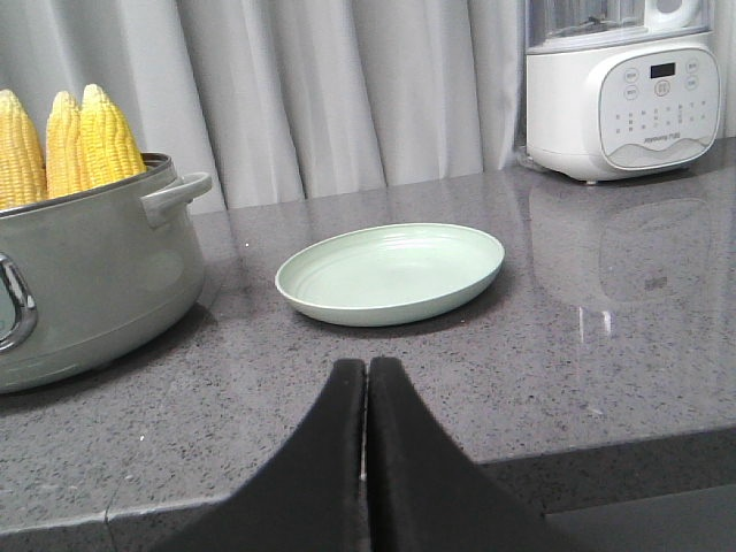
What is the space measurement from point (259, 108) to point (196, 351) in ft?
1.657

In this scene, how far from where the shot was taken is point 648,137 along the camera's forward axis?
67.7 cm

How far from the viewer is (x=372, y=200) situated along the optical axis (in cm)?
83.0

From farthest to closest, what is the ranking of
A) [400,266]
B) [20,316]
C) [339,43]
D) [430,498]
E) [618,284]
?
[339,43] > [400,266] > [618,284] > [20,316] > [430,498]

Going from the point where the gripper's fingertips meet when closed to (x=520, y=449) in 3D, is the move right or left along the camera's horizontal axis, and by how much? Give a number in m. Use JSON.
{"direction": "right", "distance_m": 0.079}

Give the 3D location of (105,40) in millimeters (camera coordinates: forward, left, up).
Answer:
(816, 372, 310)

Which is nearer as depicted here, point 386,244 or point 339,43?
point 386,244

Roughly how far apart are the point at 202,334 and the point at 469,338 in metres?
0.222

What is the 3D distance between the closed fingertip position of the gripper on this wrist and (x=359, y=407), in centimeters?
2.7

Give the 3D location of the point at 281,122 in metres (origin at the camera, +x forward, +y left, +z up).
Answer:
(0.853, 0.129, 0.204)

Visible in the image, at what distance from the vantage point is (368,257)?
1.855 ft

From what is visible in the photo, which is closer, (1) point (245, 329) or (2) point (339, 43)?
(1) point (245, 329)

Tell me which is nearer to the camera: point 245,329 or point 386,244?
point 245,329

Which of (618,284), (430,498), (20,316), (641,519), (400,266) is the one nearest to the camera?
(430,498)

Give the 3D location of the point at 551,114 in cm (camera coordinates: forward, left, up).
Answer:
(73.7, -23.7, 18.6)

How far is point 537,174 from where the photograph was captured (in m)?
0.834

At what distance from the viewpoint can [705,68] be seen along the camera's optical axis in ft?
2.182

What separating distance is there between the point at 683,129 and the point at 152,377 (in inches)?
25.17

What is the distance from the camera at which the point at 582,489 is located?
0.301m

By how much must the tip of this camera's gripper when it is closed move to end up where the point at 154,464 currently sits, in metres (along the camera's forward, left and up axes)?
(0.204, 0.120, -0.086)

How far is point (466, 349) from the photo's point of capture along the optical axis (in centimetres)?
39.5

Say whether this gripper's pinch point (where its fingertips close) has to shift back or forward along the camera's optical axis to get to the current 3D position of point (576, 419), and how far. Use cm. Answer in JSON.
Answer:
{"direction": "forward", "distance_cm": 19.1}

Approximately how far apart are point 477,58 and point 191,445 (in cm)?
70.8

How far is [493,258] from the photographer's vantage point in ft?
1.594

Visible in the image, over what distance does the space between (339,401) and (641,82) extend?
683mm

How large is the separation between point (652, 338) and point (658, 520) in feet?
0.374

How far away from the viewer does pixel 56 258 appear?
0.383 m
